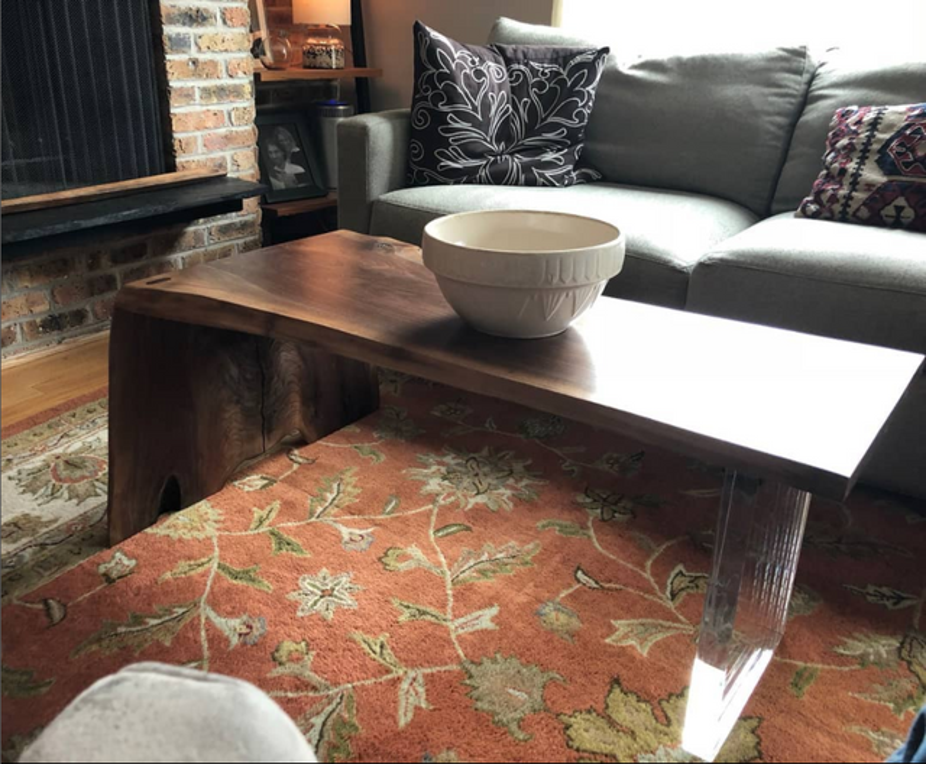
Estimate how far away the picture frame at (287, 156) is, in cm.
310.0
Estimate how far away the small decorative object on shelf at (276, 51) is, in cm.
303.5
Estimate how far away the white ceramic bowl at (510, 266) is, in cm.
112.8
